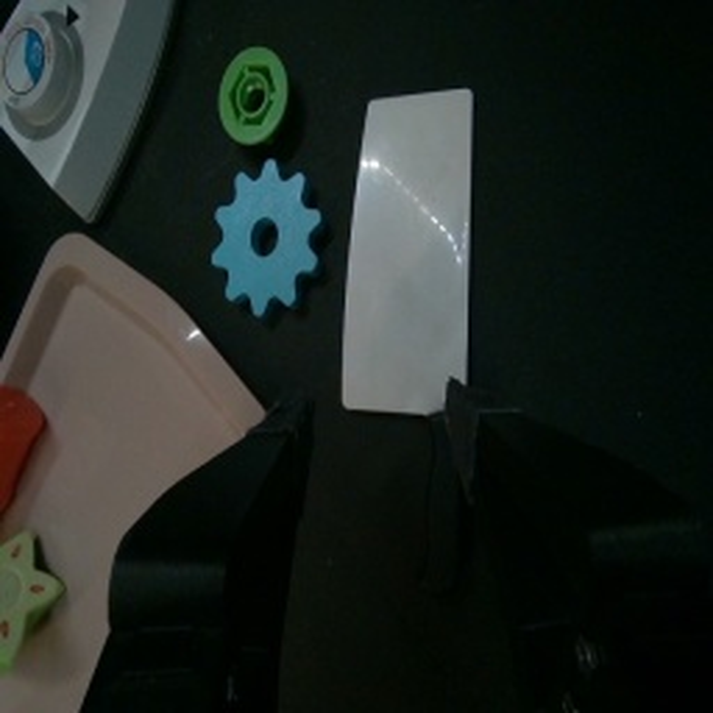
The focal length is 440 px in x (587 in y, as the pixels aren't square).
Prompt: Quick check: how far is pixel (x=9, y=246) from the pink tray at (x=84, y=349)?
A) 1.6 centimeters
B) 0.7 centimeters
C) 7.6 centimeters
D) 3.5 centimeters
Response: C

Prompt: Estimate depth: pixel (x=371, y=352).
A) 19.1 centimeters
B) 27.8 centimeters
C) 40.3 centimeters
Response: A

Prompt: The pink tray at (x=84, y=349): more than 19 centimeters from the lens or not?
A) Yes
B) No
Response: A

